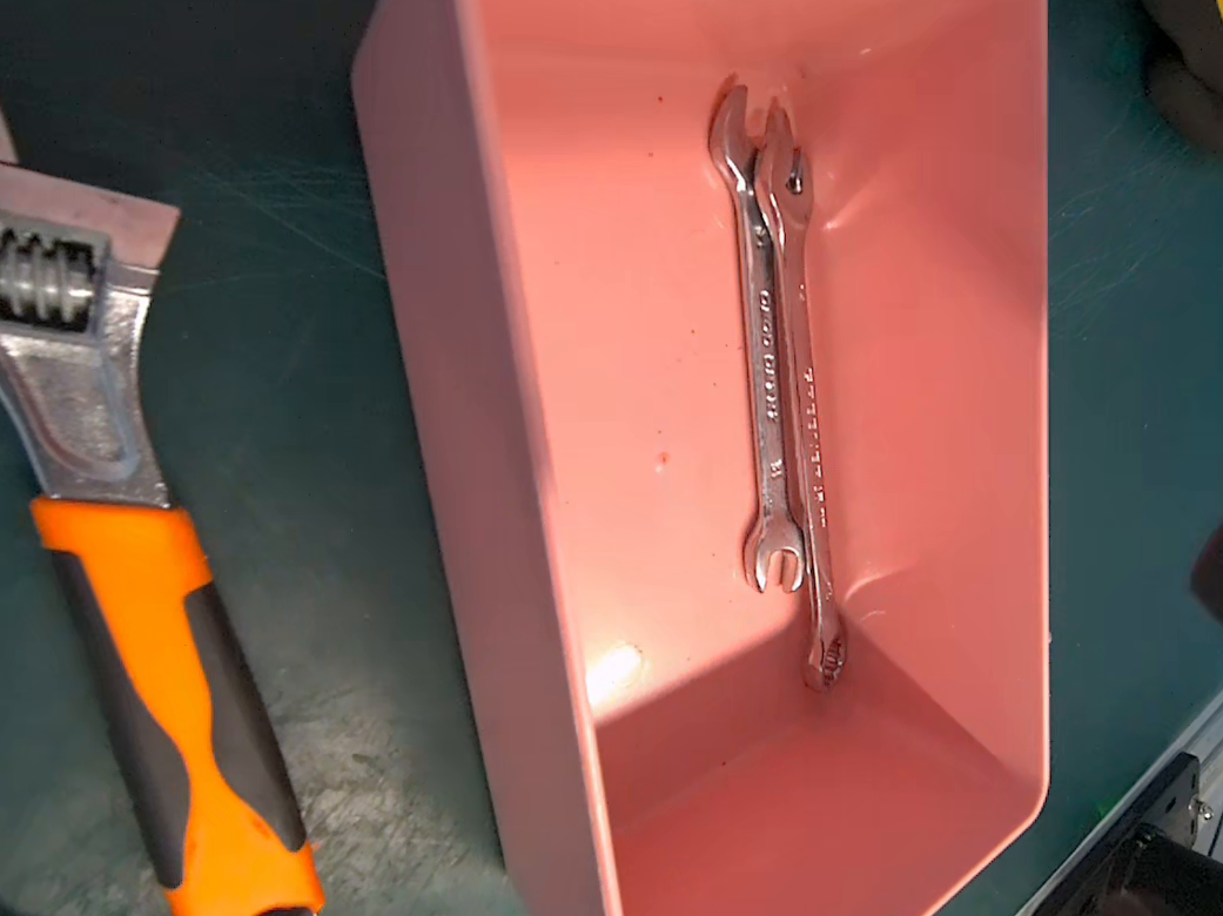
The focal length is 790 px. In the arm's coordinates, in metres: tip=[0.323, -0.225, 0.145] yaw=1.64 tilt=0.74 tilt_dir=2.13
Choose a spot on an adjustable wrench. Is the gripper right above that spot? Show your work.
Adjustable wrench: pixel (27, 256)
Where the gripper would land: (390, 591)
Offset right in the picture ≈ -0.061 m
Offset up in the picture ≈ 0.073 m
Picture right, in the arm's axes = (cos(yaw), sin(yaw)) = (cos(1.64), sin(1.64)) = (-0.069, 0.998)
Picture up, in the arm's axes = (-sin(yaw), cos(yaw)) = (-0.998, -0.069)
Move = offset right × picture right + offset up × picture up = -0.061 × (-0.069, 0.998) + 0.073 × (-0.998, -0.069) = (-0.069, -0.066) m
New position = tip + move = (0.323, -0.225) + (-0.069, -0.066) = (0.254, -0.291) m
Length of the move = √((-0.069)² + (-0.066)²) = 0.095 m
Lined up (within 0.02 m)? 0.095 ≥ 0.02, so no
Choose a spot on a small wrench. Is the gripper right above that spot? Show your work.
Small wrench: pixel (779, 540)
Where the gripper would land: (390, 591)
Offset right in the picture ≈ 0.128 m
Offset up in the picture ≈ -0.010 m (measured parallel to the ground, though from here the point appears above the landing spot)
Picture right, in the arm's axes = (cos(yaw), sin(yaw)) = (cos(1.64), sin(1.64)) = (-0.069, 0.998)
Picture up, in the arm's axes = (-sin(yaw), cos(yaw)) = (-0.998, -0.069)
Move = offset right × picture right + offset up × picture up = 0.128 × (-0.069, 0.998) + (-0.010) × (-0.998, -0.069) = (0.001, 0.128) m
New position = tip + move = (0.323, -0.225) + (0.001, 0.128) = (0.324, -0.097) m
Length of the move = √(0.001² + 0.128²) = 0.128 m
Lined up (within 0.02 m)? 0.128 ≥ 0.02, so no
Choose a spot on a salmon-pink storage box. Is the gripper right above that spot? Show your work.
Salmon-pink storage box: pixel (740, 824)
Where the gripper would land: (390, 591)
Offset right in the picture ≈ 0.095 m
Offset up in the picture ≈ -0.087 m
Picture right, in the arm's axes = (cos(yaw), sin(yaw)) = (cos(1.64), sin(1.64)) = (-0.069, 0.998)
Picture up, in the arm's axes = (-sin(yaw), cos(yaw)) = (-0.998, -0.069)
Move = offset right × picture right + offset up × picture up = 0.095 × (-0.069, 0.998) + (-0.087) × (-0.998, -0.069) = (0.080, 0.101) m
New position = tip + move = (0.323, -0.225) + (0.080, 0.101) = (0.403, -0.124) m
Length of the move = √(0.080² + 0.101²) = 0.129 m
Lined up (within 0.02 m)? 0.129 ≥ 0.02, so no
